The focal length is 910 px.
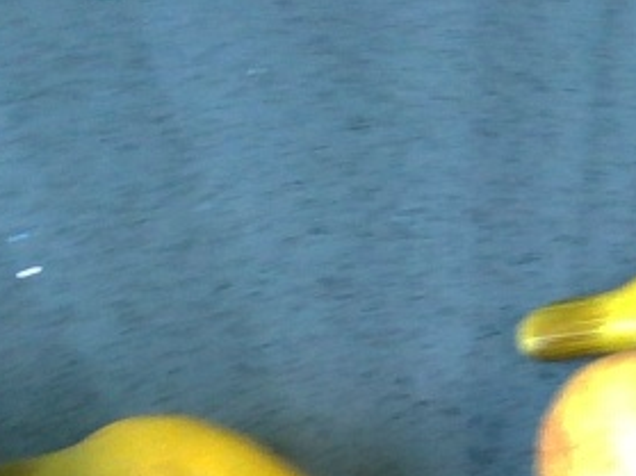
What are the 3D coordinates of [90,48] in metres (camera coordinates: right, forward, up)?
(-0.085, 0.381, 0.071)

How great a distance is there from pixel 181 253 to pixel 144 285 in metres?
0.016

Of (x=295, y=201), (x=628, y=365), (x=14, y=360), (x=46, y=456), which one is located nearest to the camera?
(x=628, y=365)

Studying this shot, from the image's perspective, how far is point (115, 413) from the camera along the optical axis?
26.9cm

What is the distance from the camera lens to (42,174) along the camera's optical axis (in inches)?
13.30

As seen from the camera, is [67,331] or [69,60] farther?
[69,60]

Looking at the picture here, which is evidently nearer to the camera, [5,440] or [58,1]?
[5,440]

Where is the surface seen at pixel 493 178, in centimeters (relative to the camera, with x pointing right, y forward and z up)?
(6.0, 31.0, 2.0)

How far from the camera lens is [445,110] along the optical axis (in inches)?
13.19

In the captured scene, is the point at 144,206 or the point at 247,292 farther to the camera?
the point at 144,206

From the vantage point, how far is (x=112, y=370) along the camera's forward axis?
0.914 feet

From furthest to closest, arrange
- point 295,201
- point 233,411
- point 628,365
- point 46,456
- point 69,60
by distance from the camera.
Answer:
point 69,60
point 295,201
point 233,411
point 46,456
point 628,365

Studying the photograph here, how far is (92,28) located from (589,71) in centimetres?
19.4

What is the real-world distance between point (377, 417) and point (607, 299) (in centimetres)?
7.4

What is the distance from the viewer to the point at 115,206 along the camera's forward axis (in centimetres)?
32.3

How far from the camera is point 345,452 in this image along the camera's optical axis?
249mm

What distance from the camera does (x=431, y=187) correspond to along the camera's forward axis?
0.310 m

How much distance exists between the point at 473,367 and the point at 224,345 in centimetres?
7.5

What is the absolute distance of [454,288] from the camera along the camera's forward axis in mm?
281

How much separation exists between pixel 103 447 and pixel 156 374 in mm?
51

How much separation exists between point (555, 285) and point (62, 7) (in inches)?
9.29

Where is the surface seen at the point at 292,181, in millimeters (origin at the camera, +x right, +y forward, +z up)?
(-7, 320, 19)

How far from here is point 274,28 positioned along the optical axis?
37.6cm
